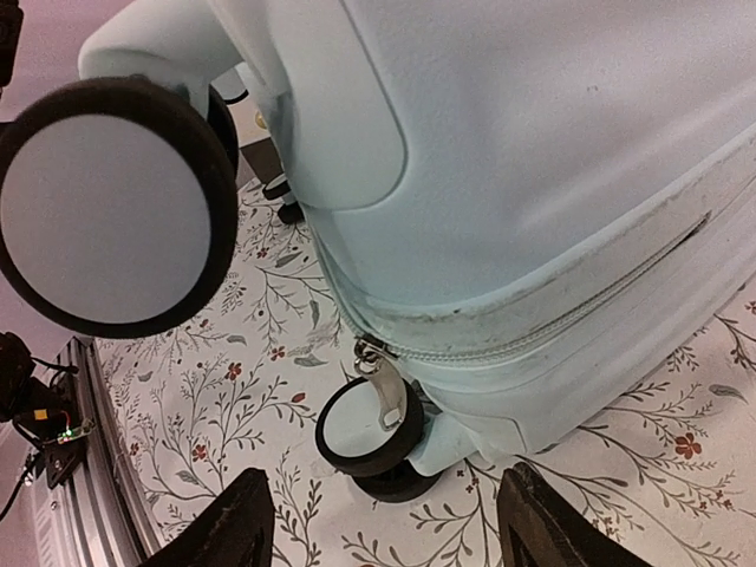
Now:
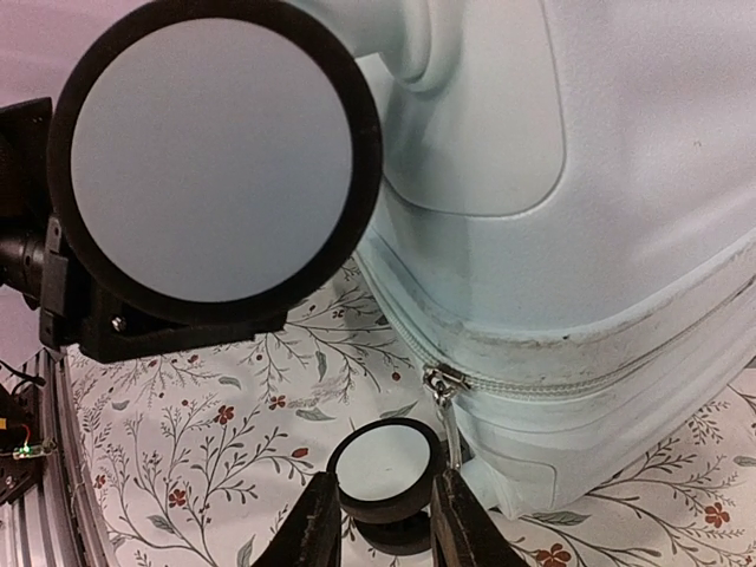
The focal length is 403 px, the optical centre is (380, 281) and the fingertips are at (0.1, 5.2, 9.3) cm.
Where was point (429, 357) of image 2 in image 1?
[357, 328]
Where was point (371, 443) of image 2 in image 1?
[352, 400]
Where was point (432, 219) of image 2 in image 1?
[314, 211]
